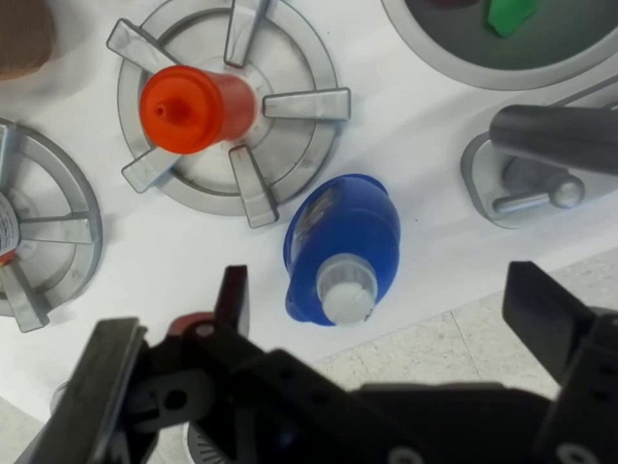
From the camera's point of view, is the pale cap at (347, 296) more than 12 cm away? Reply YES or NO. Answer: YES
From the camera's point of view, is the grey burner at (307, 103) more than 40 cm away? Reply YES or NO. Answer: NO
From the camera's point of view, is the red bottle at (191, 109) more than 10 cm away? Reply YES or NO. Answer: YES
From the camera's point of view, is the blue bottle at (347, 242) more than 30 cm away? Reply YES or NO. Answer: NO
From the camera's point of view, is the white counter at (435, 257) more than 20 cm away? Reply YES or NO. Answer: YES
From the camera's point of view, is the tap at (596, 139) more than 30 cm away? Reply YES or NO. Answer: NO
